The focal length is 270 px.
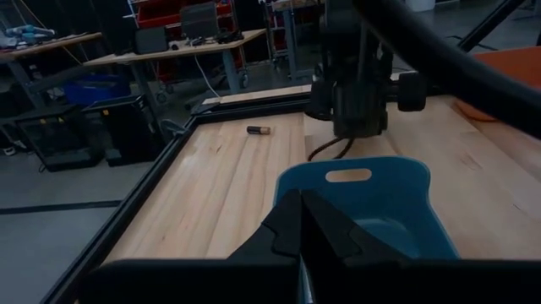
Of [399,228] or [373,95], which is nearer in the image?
[399,228]

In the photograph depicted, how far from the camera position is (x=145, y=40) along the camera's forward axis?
8.815ft

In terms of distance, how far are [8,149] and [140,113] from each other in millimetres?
1964

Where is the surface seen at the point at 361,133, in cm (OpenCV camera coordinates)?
(11.6, -2.8, 35.8)

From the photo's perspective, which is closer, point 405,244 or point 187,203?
point 405,244

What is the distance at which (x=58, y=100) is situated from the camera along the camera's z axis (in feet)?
10.12

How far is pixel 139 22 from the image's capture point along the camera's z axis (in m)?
3.38

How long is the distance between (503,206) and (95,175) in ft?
8.71

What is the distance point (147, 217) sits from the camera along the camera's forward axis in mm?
387

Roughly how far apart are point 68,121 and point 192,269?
2854mm

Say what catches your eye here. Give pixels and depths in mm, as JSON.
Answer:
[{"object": "stray battery", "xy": [259, 131], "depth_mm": 552}]

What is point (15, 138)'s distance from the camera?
291.9cm

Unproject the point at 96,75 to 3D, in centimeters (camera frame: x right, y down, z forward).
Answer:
(-212.5, -95.8, 328.0)

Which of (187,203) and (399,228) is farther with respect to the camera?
(187,203)

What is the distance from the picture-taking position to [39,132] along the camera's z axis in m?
2.36

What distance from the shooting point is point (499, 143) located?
1.300ft

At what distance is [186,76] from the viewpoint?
3.23m

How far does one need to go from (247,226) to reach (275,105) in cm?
35.1
